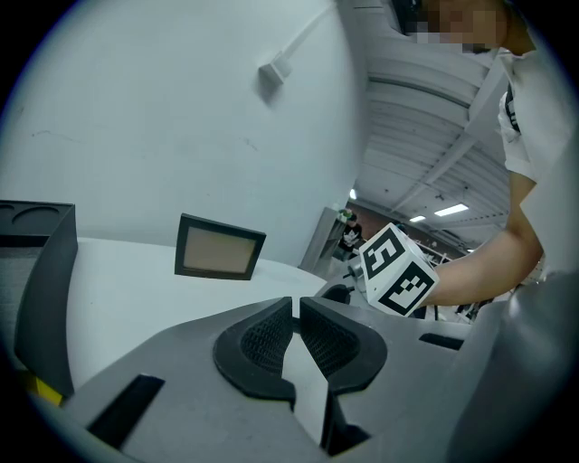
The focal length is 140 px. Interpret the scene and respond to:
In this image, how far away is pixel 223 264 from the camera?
0.796ft

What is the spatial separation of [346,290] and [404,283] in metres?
0.10

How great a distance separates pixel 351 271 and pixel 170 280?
289 millimetres

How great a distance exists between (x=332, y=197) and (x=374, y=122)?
1.56m

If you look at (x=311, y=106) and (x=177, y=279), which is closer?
(x=177, y=279)

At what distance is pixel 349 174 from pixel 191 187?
1.66m

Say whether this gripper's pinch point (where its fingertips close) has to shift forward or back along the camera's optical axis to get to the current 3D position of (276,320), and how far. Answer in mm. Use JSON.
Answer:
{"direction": "back", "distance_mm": 28}

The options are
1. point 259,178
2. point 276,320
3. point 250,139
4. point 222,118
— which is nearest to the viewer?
point 276,320

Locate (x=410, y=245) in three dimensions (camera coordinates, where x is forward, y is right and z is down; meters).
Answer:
(0.111, 0.118, 0.014)

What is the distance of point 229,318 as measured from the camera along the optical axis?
68 millimetres

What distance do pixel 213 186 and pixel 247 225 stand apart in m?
0.21

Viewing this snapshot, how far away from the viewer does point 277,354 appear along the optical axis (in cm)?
7.9

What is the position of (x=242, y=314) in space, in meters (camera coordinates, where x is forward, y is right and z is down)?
(0.074, -0.030, 0.051)

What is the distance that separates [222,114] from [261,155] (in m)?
0.19

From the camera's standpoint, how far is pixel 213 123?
26.4cm

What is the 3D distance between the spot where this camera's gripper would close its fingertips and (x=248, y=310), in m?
0.05

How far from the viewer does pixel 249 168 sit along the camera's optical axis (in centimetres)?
42.3

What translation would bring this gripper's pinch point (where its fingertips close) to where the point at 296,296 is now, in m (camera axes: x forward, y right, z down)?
(0.190, 0.003, 0.098)

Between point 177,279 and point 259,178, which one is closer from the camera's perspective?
point 177,279

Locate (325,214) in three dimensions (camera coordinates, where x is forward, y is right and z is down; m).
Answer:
(1.216, 0.304, -0.149)

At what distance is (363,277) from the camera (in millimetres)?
161

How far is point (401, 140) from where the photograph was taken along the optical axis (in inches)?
62.12

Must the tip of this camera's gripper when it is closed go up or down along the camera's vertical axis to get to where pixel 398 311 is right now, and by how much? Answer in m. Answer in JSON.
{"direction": "down", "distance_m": 0.031}

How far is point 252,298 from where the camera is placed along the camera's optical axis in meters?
0.24

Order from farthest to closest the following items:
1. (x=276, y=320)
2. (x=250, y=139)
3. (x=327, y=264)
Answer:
1. (x=327, y=264)
2. (x=250, y=139)
3. (x=276, y=320)

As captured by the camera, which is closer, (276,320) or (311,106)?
(276,320)

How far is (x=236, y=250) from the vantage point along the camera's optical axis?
0.25 metres
